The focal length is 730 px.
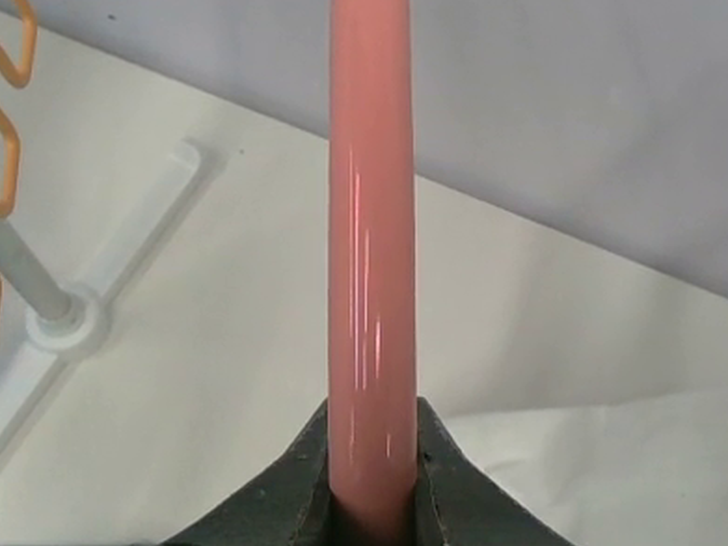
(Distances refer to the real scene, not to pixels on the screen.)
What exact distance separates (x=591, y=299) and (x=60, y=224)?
460 millimetres

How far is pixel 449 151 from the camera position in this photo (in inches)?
25.14

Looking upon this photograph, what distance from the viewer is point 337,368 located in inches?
3.79

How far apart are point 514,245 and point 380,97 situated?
563 mm

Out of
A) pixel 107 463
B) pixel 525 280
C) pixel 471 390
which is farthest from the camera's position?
pixel 525 280

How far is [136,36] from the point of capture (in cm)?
68.6

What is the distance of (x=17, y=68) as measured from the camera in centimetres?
68.8

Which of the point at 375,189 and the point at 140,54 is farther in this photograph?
the point at 140,54

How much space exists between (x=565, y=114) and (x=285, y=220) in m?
0.251

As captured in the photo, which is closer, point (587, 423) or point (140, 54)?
point (587, 423)

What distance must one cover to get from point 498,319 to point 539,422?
0.159 meters

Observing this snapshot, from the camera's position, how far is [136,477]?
0.544 metres

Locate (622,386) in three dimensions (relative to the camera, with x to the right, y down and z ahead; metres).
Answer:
(0.216, 0.095, 0.596)

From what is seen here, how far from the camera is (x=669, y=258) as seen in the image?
634 mm

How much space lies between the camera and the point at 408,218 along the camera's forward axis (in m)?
0.100

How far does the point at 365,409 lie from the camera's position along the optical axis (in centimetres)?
9.4

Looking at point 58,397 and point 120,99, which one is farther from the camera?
point 120,99

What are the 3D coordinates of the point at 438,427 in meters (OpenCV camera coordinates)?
(0.012, 0.026, 0.120)

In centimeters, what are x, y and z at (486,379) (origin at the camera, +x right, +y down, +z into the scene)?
(10.1, 8.7, 59.2)

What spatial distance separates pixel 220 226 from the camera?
25.13 inches

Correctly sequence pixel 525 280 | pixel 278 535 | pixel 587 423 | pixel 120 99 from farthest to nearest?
1. pixel 120 99
2. pixel 525 280
3. pixel 587 423
4. pixel 278 535

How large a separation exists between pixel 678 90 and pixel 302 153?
1.074 feet

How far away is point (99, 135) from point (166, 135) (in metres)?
0.059
